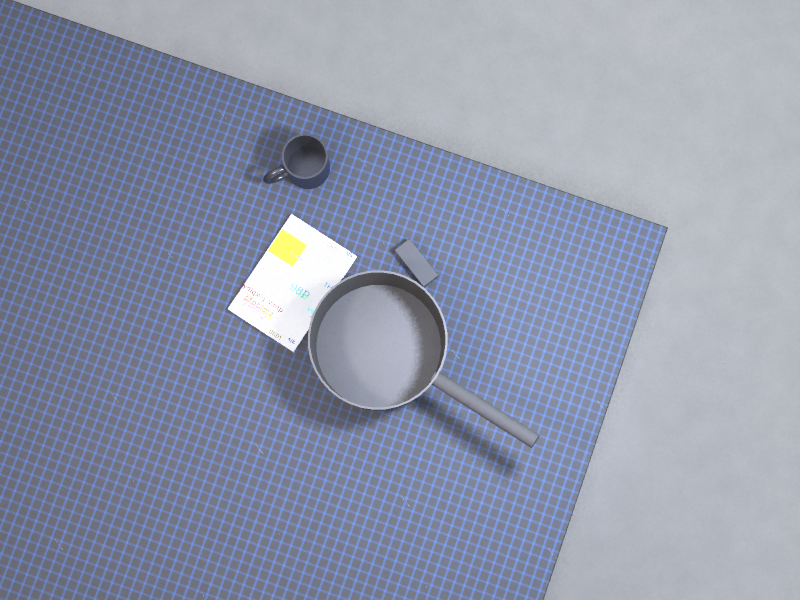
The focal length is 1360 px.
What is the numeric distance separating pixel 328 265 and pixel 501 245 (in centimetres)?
26.5

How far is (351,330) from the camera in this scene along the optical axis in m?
2.052

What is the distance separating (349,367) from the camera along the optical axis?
6.709ft

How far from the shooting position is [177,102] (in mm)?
2099

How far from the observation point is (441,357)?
78.60 inches

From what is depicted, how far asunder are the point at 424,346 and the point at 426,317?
4.4cm

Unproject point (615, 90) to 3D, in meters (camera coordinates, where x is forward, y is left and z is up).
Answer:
(2.855, -0.453, 0.440)

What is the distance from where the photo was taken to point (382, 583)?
6.595ft

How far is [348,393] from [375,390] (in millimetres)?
41

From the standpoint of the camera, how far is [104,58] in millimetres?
2107

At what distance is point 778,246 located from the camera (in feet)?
9.236

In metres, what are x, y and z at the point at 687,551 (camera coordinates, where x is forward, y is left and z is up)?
(2.738, -0.580, -0.507)

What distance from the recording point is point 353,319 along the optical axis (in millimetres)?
2054

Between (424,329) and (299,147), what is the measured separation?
0.338 m
